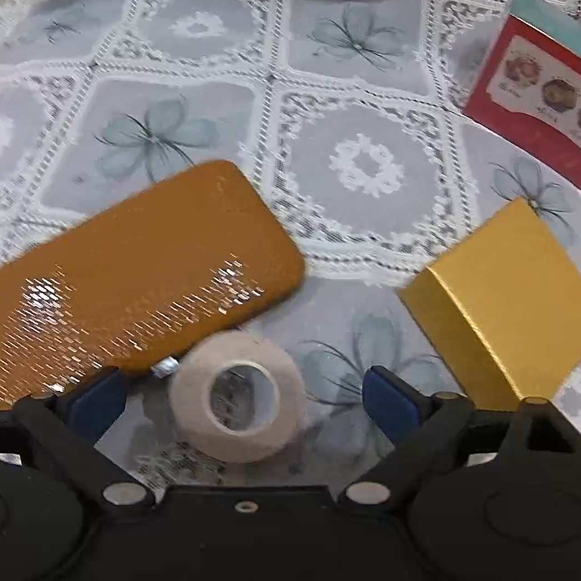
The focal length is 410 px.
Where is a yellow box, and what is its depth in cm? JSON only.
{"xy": [503, 305], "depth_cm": 15.4}
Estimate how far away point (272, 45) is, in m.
0.269
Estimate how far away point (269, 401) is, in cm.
15.0
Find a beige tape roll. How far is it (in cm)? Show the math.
Pixel: (282, 398)
Edges: (206, 454), (270, 342)
Span in pixels = √((270 − 206)² + (454 − 342)²) = 129 px
Real span ≈ 4.7 cm
Depth = focal length × real span ÷ span in pixels = 410 × 4.7 ÷ 129 = 14.9 cm
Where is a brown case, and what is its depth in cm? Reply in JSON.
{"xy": [187, 258], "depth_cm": 17.4}
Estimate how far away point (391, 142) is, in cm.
23.5
